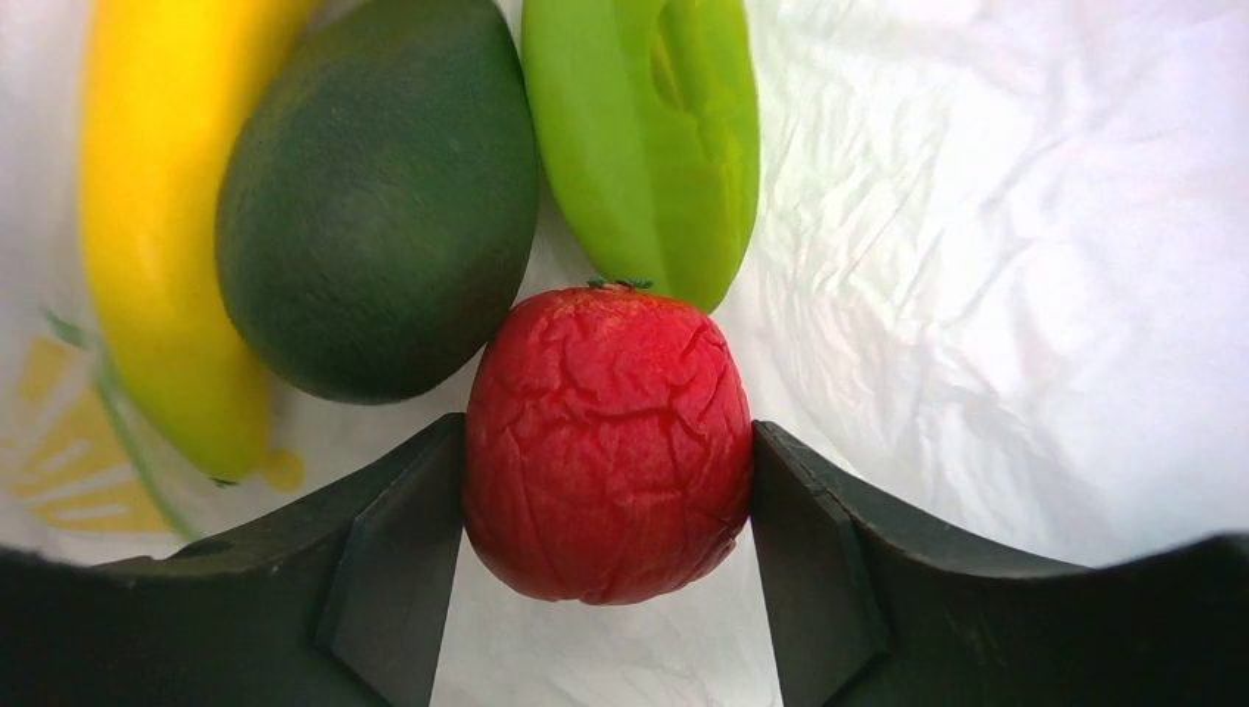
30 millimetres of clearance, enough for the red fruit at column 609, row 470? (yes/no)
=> no
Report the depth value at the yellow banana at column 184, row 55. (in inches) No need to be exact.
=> 5 inches
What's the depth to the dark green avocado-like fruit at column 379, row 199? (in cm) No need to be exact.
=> 12 centimetres
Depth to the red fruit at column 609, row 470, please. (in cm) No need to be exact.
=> 11 centimetres
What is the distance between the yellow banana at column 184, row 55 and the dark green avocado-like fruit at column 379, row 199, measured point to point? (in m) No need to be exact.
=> 0.05 metres
